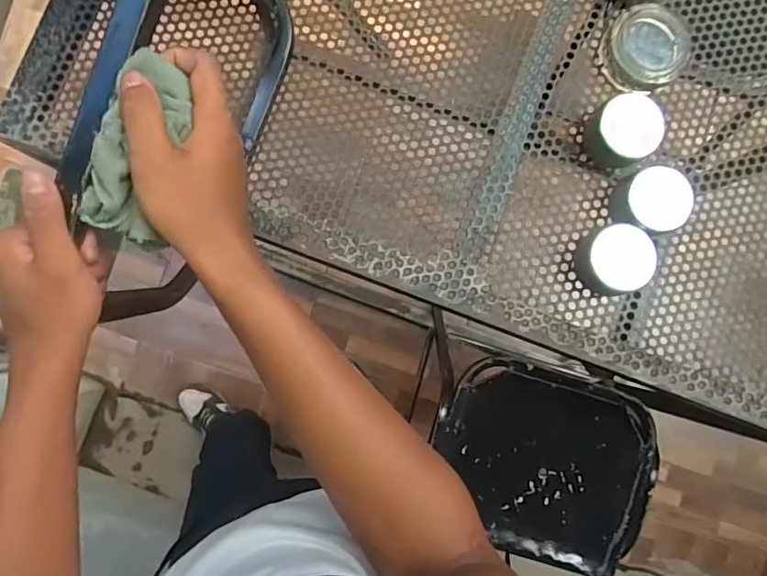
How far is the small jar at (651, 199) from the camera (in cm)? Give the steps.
Edges: (609, 200), (694, 200)
Actual size: about 10.1 cm
Size in the image = 694 - 609 = 85 px
Focal length: about 520 px
Distance from the camera = focal length * actual size / size in the image = 520 * 10.1 / 85 = 61.8 cm
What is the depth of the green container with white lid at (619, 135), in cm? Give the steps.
Edges: (584, 130), (665, 130)
Actual size: about 9.7 cm
Size in the image = 665 - 584 = 81 px
Distance from the camera = focal length * actual size / size in the image = 520 * 9.7 / 81 = 62.3 cm
